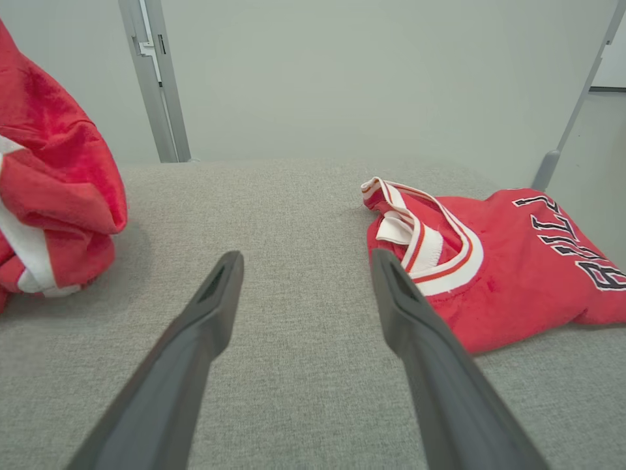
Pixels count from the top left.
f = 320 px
Prompt: What's farther from the viewpoint: the point at column 569, row 397 or the point at column 124, row 419?
(1) the point at column 124, row 419
(2) the point at column 569, row 397
Response: (2) the point at column 569, row 397

Prompt: distance camera the point at column 449, row 256
(1) 22.6 centimeters
(2) 44.0 centimeters
Response: (1) 22.6 centimeters

Prompt: Does the point at column 459, row 400 or the point at column 538, row 358 sit farther from the camera?
(1) the point at column 538, row 358
(2) the point at column 459, row 400
Response: (1) the point at column 538, row 358

Prompt: Is the point at column 198, row 103 or is the point at column 584, row 264 the farther one from the camera?
(1) the point at column 584, row 264
(2) the point at column 198, row 103
Response: (2) the point at column 198, row 103

Prompt: Measure how far the point at column 569, row 397 and the point at column 584, row 264 are from each other.
(1) 10.5 centimeters
(2) 15.8 centimeters
Response: (1) 10.5 centimeters

Prompt: What is the true 3D distance from the point at column 198, row 103 to the point at column 124, row 419?
(1) 37.7 centimeters
(2) 75.4 centimeters
Response: (2) 75.4 centimeters

